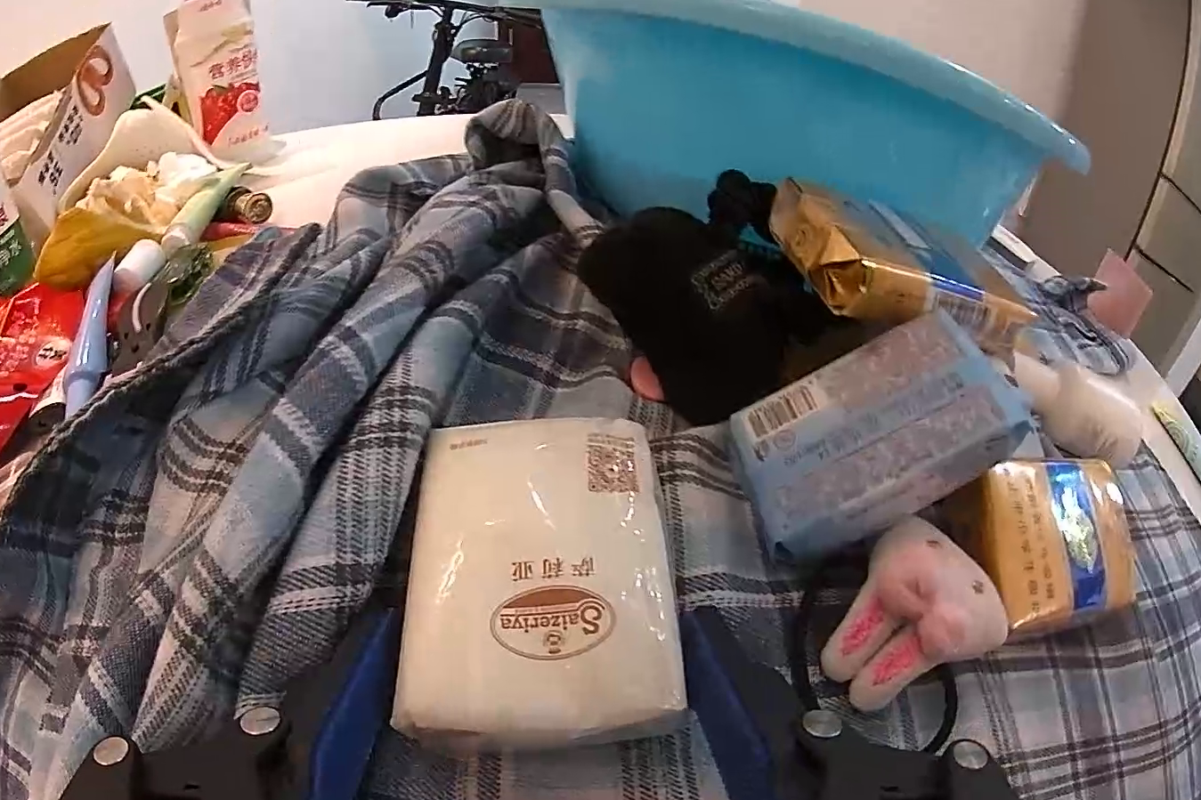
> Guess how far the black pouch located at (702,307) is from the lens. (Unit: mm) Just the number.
146
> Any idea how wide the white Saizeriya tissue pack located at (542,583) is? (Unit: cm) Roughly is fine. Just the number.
5
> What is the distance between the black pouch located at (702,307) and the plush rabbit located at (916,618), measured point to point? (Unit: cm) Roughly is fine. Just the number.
10
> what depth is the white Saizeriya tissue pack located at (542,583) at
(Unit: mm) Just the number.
106
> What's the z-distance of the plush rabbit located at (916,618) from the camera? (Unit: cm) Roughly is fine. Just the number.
10
